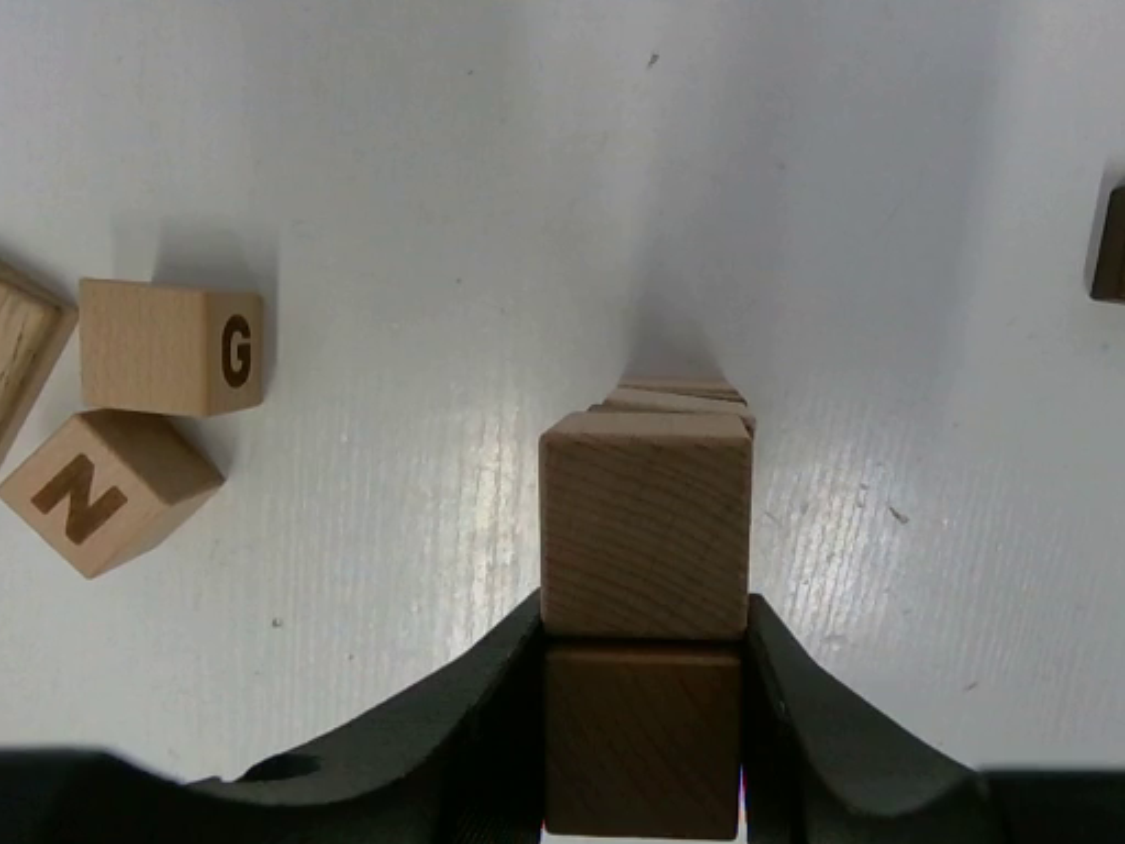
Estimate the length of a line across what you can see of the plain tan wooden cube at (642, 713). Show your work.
Actual size ≈ 2.9 cm
Edge pixels: (642, 645), (642, 836)
Size in pixels = 836 - 645 = 191 px
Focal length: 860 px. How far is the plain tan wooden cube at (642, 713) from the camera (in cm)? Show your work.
Depth = focal length * actual size / size in pixels = 860 * 2.9 / 191 = 13.1 cm
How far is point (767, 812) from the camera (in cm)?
9.4
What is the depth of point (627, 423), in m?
0.130
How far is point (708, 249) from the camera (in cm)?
22.7
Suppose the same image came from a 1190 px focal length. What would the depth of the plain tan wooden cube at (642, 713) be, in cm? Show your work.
Depth = focal length * actual size / size in pixels = 1190 * 2.9 / 191 = 18.1 cm
